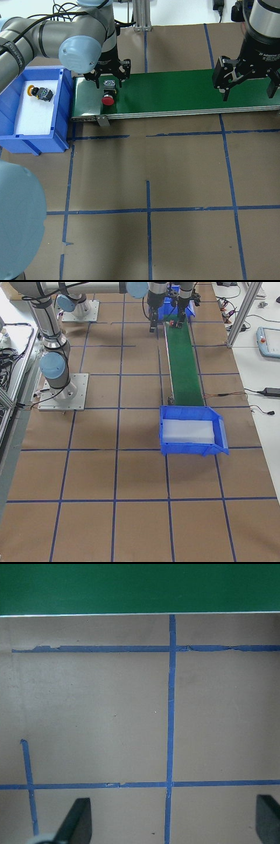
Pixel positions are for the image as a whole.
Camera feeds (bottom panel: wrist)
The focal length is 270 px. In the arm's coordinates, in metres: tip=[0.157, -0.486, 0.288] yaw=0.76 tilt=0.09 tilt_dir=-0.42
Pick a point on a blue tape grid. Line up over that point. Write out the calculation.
Blue tape grid: pixel (170, 710)
Going straight down, the gripper lands at: (153, 705)
Gap right in the image ≈ 0.029 m
Gap up in the image ≈ -0.008 m
Image right, in the arm's axes = (cos(yaw), sin(yaw)) = (cos(0.76), sin(0.76)) = (0.725, 0.689)
Image up, in the arm's axes = (-sin(yaw), cos(yaw)) = (-0.689, 0.725)
Move = gap right · image right + gap up · image up = 0.029 · (0.725, 0.689) + (-0.008) · (-0.689, 0.725) = (0.027, 0.014) m
Target = tip + move = (0.157, -0.486) + (0.027, 0.014) = (0.184, -0.472) m
Distance to move = √(0.027² + 0.014²) = 0.030 m
Lined up before moving (within 0.02 m)? 0.030 ≥ 0.02, so no
